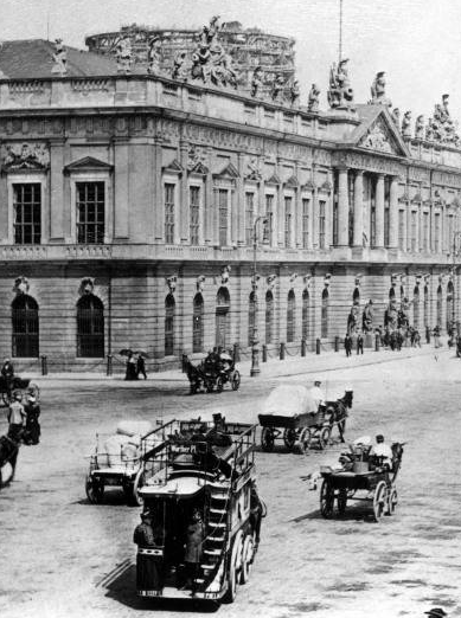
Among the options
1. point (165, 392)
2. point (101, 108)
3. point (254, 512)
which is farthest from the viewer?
point (101, 108)

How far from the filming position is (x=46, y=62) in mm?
63822

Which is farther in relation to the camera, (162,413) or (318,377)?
(318,377)

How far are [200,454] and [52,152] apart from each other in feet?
131

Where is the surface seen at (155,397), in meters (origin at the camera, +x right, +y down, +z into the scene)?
(-2.50, 2.95, 47.77)

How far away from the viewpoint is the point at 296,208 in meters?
76.3

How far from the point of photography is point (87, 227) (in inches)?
2362

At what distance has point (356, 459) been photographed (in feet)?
82.8

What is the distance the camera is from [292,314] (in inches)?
3003

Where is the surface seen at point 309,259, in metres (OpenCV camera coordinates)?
(4.31, -2.67, 77.57)

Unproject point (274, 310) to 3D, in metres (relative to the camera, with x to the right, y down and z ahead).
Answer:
(2.26, 0.09, 73.59)

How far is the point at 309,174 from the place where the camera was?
78.3m

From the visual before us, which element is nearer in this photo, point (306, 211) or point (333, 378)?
point (333, 378)

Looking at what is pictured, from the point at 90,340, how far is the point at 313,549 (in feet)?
125

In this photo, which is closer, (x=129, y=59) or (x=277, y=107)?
(x=129, y=59)

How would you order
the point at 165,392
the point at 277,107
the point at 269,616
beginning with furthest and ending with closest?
the point at 277,107
the point at 165,392
the point at 269,616

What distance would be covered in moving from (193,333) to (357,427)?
2643 centimetres

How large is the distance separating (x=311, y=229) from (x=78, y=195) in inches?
845

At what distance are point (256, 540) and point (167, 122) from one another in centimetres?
4073

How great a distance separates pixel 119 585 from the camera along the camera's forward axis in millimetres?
19896

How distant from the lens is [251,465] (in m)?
21.7

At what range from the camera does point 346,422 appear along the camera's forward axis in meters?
39.8

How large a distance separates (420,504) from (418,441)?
9.31m
